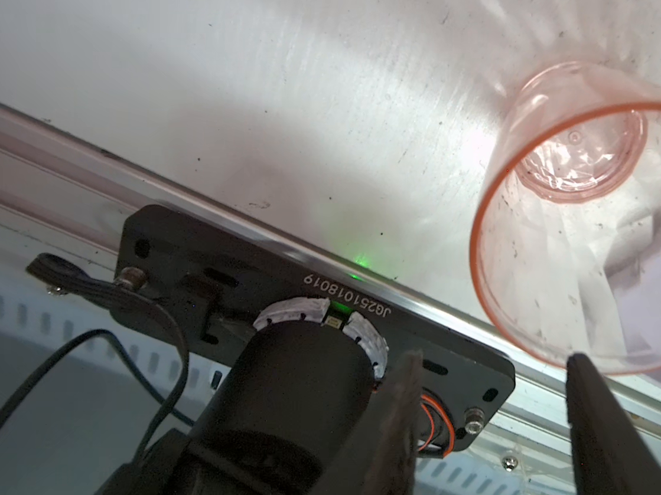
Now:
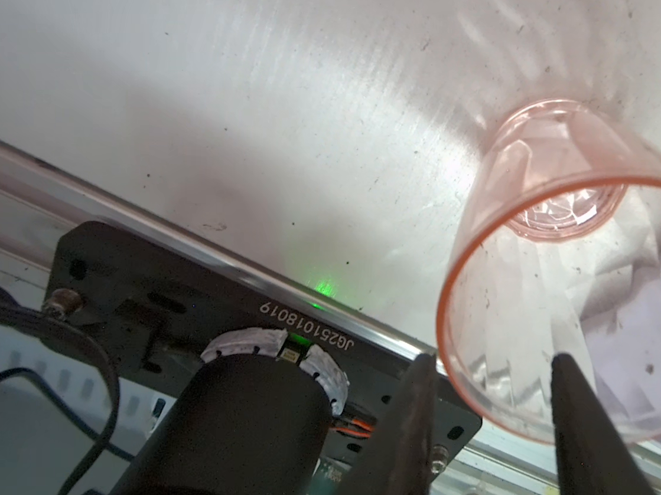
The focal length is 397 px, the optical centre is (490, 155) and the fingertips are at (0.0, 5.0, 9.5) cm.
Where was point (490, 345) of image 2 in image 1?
[520, 289]
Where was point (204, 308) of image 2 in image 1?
[254, 282]
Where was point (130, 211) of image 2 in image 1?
[184, 194]
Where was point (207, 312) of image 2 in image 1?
[256, 285]
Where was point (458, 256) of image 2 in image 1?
[482, 202]
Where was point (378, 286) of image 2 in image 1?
[411, 255]
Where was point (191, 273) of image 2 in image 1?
[240, 248]
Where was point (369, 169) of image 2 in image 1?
[398, 141]
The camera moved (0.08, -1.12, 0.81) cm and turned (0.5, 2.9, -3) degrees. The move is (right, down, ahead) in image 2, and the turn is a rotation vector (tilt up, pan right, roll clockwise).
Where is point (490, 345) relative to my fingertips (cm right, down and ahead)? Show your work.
Same point in image 1: (520, 289)
Lens distortion: small
Corrected for the turn = (520, 289) rotated by (-0.5, -2.9, 3) degrees = (493, 293)
Disparity in y = 293 - 345 = -52 px
Pixels from centre = 293 - 155 = 138 px
Depth = (focal length * move down - pixels from centre * move ahead) / disparity = (397 * (-1.12) - 138 * 0.81) / (-52) = (-444.64 - 111.78) / (-52) = -556.42 / (-52) = 10.7 cm
Right of the camera ~ 0.0 cm
Down from the camera ~ 4.8 cm
Offset = (right, down, depth) - fingertips = (0.0, 4.8, 10.7) - (0.0, 5.0, 9.5) = (0.0, -0.2, 1.2) cm
Between the fingers? maybe
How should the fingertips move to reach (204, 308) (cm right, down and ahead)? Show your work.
Same point in image 1: (254, 282)
Lens distortion: small
Corrected for the turn = (254, 282) rotated by (-0.5, -2.9, 3) degrees = (218, 277)
Disparity in y = 277 - 308 = -31 px
Pixels from centre = 277 - 155 = 122 px
Depth = (focal length * move down - pixels from centre * move ahead) / disparity = (397 * (-1.12) - 122 * 0.81) / (-31) = (-444.64 - 98.82) / (-31) = -543.46 / (-31) = 17.5 cm
Right of the camera ~ -12.7 cm
Down from the camera ~ 6.4 cm
Offset = (right, down, depth) - fingertips = (-12.7, 6.4, 17.5) - (0.0, 5.0, 9.5) = (-12.7, 1.4, 8.0) cm
Between the fingers? no
